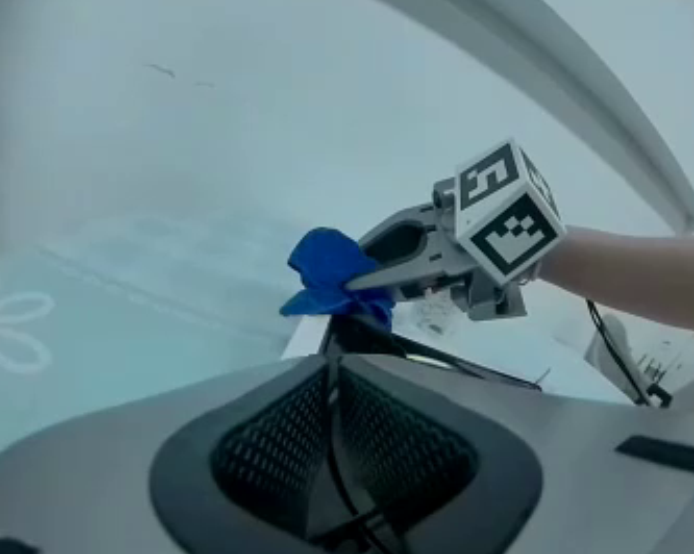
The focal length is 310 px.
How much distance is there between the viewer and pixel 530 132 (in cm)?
79.5

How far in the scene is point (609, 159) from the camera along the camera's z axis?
937 millimetres

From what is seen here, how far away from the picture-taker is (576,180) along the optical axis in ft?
3.04

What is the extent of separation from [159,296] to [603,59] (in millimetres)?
1107

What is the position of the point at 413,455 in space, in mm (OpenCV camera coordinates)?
(18, 49, 83)

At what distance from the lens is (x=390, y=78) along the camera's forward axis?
635 millimetres

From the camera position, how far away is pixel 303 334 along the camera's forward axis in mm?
231

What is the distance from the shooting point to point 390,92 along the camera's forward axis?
652 millimetres

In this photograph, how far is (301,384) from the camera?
3.72 inches

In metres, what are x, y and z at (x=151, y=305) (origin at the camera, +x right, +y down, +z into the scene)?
(-0.197, 0.036, 0.292)

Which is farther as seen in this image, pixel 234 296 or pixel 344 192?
pixel 344 192

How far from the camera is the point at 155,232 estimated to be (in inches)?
16.41

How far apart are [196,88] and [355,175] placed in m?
0.42

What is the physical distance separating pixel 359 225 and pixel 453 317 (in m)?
0.43

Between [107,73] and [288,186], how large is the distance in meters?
0.49

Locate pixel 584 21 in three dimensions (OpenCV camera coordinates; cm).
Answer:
(63.0, -60.4, 52.7)

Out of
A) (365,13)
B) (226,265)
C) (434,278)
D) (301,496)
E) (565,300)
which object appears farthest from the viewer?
(565,300)

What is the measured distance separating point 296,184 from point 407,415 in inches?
26.81

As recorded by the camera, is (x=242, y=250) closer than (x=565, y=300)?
Yes

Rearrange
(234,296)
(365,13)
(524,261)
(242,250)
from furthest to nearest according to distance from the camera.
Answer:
(365,13) → (242,250) → (234,296) → (524,261)

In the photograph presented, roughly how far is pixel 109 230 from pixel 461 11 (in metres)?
0.89

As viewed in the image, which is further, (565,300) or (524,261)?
(565,300)

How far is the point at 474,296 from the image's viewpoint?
25.7 centimetres
